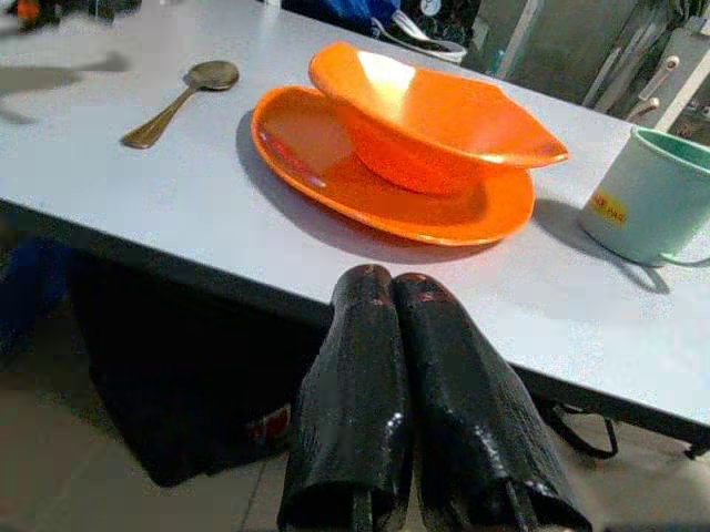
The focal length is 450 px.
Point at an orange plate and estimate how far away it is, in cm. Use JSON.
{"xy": [300, 135], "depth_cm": 35.0}
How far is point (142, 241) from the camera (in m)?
0.220
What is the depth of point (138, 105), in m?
0.334
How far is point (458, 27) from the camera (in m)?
1.023
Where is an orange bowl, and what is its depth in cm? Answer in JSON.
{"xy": [427, 146], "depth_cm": 25.4}
